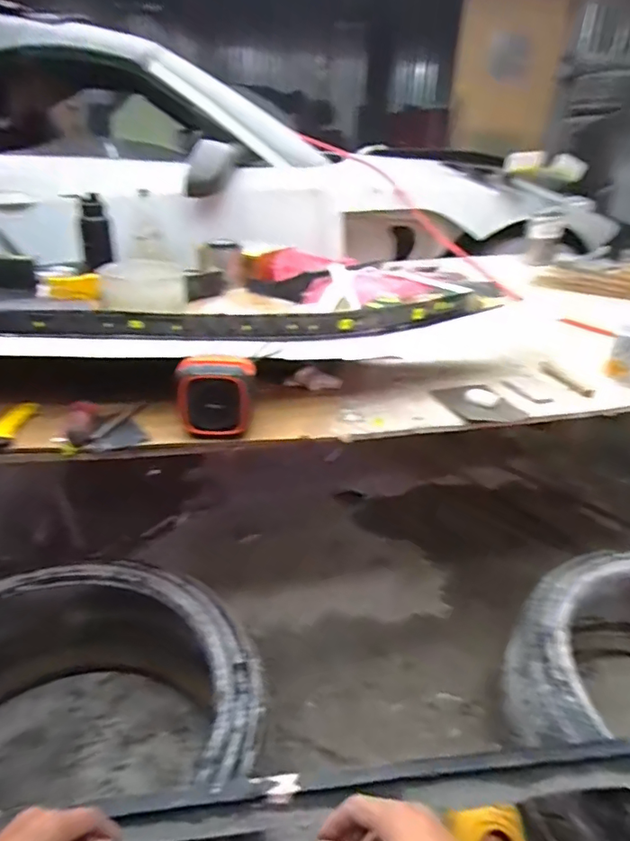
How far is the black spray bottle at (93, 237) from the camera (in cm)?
151.5
